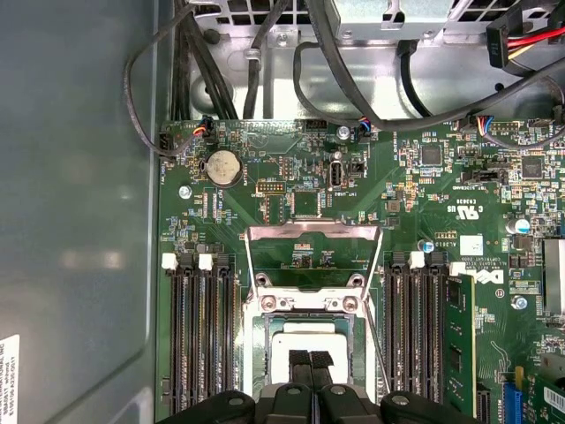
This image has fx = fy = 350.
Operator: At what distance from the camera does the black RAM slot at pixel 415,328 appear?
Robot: roughly 7.8 inches
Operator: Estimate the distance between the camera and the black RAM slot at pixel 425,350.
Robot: roughly 7.8 inches
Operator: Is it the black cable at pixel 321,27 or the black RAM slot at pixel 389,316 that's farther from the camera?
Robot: the black RAM slot
